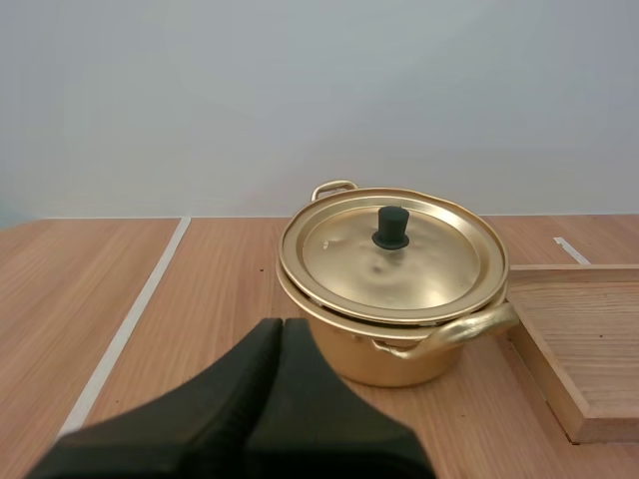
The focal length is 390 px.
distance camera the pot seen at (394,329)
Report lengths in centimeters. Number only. 22.6
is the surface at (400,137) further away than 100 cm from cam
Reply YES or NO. NO
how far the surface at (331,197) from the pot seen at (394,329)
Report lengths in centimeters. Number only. 15.8
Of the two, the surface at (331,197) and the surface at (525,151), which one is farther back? surface at (525,151)
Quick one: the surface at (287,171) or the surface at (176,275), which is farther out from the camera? surface at (287,171)
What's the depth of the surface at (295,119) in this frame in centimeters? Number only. 43.6
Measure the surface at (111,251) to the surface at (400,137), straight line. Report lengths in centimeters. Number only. 34.8
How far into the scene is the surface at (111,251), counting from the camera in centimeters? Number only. 42.4
